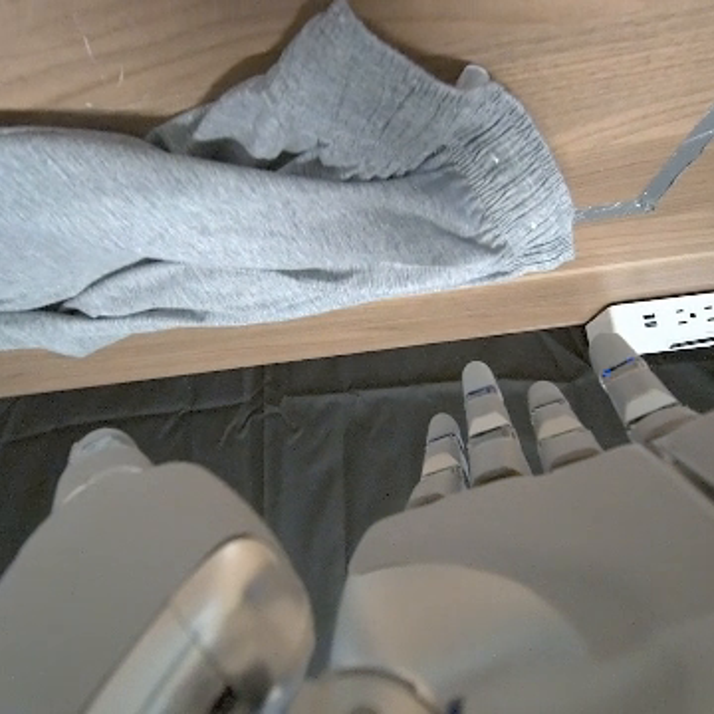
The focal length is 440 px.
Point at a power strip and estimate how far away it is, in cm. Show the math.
Pixel: (689, 320)
Edges: (662, 298), (669, 349)
Apparent size = sqrt((669 - 662)**2 + (349 - 298)**2) = 51 px
Actual size ~ 5.9 cm
Depth = focal length * actual size / apparent size = 440 * 5.9 / 51 = 50.9 cm
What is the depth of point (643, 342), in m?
0.522
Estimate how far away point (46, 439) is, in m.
0.599
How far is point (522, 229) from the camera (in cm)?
25.1
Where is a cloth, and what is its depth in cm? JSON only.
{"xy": [350, 187], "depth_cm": 20.3}
